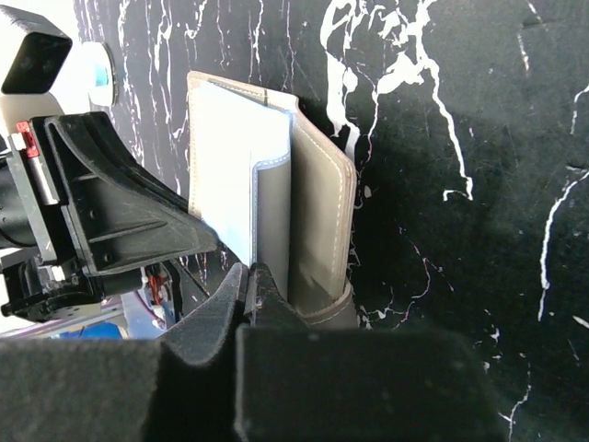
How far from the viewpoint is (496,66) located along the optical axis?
0.363ft

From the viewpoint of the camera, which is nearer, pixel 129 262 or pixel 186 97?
pixel 129 262

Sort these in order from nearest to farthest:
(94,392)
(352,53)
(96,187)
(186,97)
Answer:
1. (94,392)
2. (352,53)
3. (96,187)
4. (186,97)

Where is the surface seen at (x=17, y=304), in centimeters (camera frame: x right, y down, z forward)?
(-27.7, 8.3, 37.7)

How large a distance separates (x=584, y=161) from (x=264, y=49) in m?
0.146

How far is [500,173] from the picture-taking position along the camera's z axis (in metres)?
0.116

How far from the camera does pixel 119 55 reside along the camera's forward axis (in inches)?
16.10

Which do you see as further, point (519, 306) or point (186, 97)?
point (186, 97)

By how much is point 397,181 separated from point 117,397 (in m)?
0.130

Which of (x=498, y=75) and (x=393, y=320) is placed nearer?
(x=498, y=75)

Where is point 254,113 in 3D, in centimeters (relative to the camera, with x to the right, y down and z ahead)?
(-1.8, -4.7, 17.3)

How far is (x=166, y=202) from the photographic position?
0.811 ft

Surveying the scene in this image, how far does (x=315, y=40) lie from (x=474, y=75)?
74mm

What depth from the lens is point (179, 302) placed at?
428 millimetres

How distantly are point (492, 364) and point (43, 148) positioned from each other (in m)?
0.243

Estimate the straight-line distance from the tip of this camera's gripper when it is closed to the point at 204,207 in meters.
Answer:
0.106

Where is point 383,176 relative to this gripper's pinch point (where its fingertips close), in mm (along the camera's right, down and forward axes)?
(50, -36, 3)

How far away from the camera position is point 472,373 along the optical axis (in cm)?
3.2

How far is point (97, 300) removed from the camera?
0.425 metres

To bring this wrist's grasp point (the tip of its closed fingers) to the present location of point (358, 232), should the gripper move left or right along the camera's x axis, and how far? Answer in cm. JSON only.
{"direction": "right", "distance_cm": 4.3}

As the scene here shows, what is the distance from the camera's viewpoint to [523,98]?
0.107 metres

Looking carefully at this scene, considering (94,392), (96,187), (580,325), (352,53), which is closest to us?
(94,392)

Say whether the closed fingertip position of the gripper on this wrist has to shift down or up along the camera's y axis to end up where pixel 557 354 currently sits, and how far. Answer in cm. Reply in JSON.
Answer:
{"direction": "down", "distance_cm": 1.8}

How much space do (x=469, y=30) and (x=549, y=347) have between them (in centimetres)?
9.2

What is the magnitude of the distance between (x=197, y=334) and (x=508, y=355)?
3.90 inches

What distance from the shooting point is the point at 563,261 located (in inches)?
4.23

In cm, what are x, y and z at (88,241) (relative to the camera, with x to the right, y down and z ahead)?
(-12.7, 1.3, 23.7)
